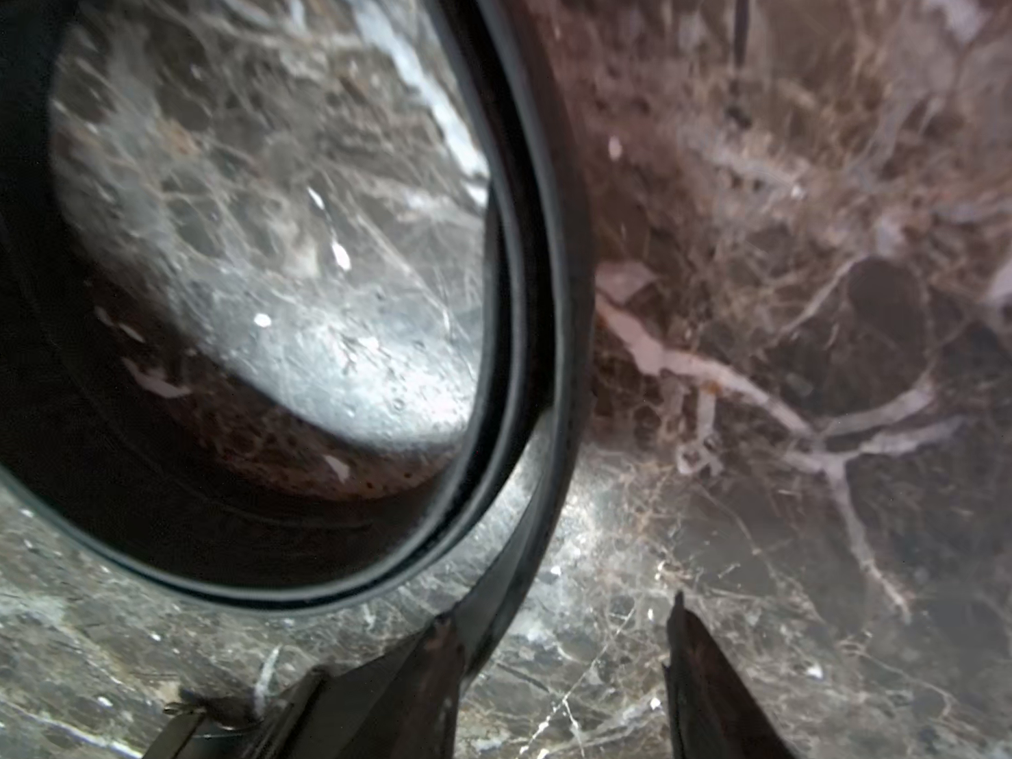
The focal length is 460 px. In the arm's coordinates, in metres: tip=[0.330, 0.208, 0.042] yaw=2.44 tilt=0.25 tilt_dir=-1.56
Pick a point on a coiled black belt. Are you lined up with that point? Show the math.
Coiled black belt: at (20, 370)
Going straight down, the gripper lands at: (579, 541)
Gap right in the picture: about -0.138 m
Gap up in the picture: about 0.042 m
Picture right, in the arm's axes = (cos(yaw), sin(yaw)) = (cos(2.44), sin(2.44)) = (-0.764, 0.645)
Picture up, in the arm's axes = (-sin(yaw), cos(yaw)) = (-0.645, -0.764)
Move = gap right * picture right + gap up * picture up = -0.138 * (-0.764, 0.645) + 0.042 * (-0.645, -0.764) = (0.078, -0.121) m
Goal = tip + move = (0.330, 0.208) + (0.078, -0.121) = (0.408, 0.087) m
Distance to move = sqrt(0.078^2 + (-0.121)^2) = 0.144 m
Lined up (within 0.02 m)? 0.144 >= 0.02, so no
